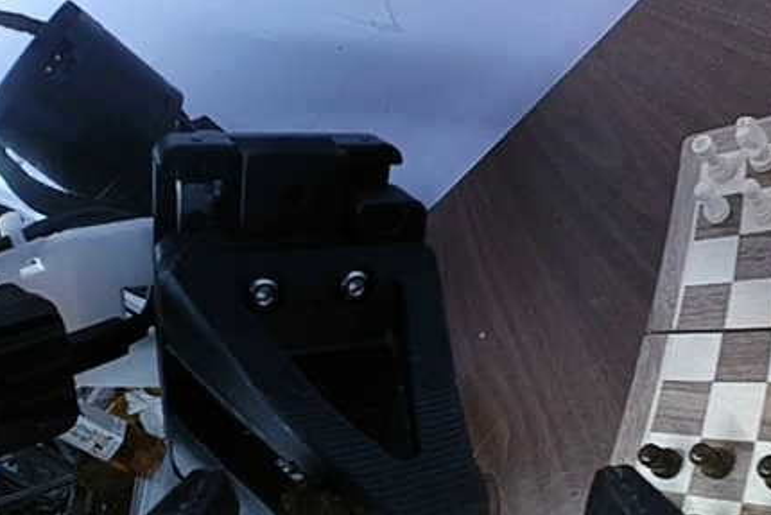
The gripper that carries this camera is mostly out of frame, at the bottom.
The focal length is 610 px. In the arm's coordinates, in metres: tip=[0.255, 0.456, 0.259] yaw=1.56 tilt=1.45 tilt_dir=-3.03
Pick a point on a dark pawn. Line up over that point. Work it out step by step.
Dark pawn: pixel (712, 462)
Where the gripper would land: (410, 505)
Error right in the picture ≈ -0.004 m
Error up in the picture ≈ 0.077 m
Picture right, in the arm's axes = (cos(yaw), sin(yaw)) = (cos(1.56), sin(1.56)) = (0.011, 1.000)
Picture up, in the arm's axes = (-sin(yaw), cos(yaw)) = (-1.000, 0.011)
Move = error right × picture right + error up × picture up = -0.004 × (0.011, 1.000) + 0.077 × (-1.000, 0.011) = (-0.077, -0.003) m
New position = tip + move = (0.255, 0.456) + (-0.077, -0.003) = (0.178, 0.453) m
Length of the move = √((-0.077)² + (-0.003)²) = 0.077 m
Lined up to begin with (within 0.02 m)? 0.077 ≥ 0.02, so no
